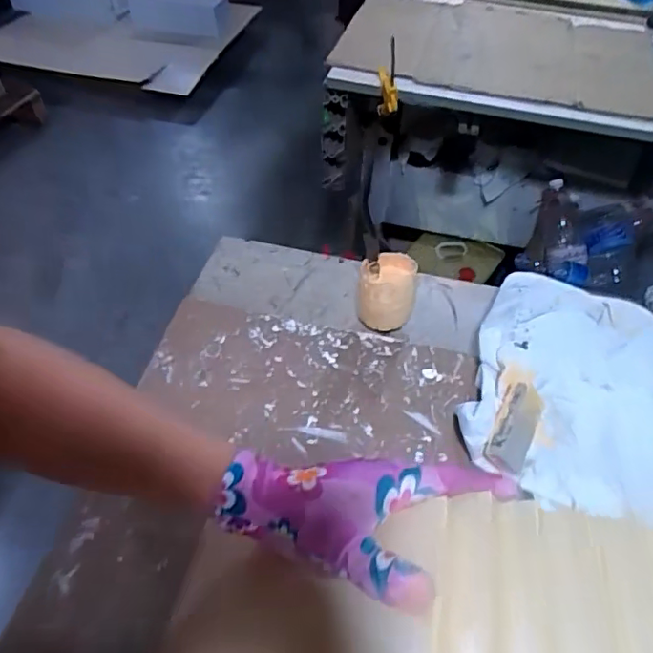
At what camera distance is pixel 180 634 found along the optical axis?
13.69 inches

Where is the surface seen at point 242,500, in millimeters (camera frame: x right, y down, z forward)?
(-50, 104, 320)

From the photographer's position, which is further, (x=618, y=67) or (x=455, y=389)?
(x=618, y=67)

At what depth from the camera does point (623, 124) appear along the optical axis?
0.970 meters

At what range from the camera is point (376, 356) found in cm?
54.4

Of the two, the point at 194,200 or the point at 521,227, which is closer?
the point at 521,227

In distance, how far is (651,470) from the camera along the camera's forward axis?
0.454 meters

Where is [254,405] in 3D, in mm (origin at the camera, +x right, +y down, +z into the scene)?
(-67, 73, 497)

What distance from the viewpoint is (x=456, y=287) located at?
63.0 cm

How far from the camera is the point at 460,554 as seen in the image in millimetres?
319

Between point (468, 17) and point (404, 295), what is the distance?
3.514ft

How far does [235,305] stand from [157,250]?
1.769 meters

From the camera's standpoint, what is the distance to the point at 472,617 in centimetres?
30.7

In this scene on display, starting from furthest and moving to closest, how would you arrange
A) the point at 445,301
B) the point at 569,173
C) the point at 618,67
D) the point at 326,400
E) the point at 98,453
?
the point at 569,173, the point at 618,67, the point at 445,301, the point at 326,400, the point at 98,453

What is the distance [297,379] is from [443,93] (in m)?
0.744

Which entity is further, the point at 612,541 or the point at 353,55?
the point at 353,55

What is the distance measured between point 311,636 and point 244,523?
7.1 centimetres

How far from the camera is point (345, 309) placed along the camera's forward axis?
0.587 metres

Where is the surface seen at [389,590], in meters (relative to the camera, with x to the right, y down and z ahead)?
(0.032, 0.135, 0.275)

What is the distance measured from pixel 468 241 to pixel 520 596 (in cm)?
139.3

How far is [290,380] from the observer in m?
0.518

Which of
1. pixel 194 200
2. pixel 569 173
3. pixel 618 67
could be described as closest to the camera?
pixel 618 67

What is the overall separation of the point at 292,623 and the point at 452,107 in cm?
95.8
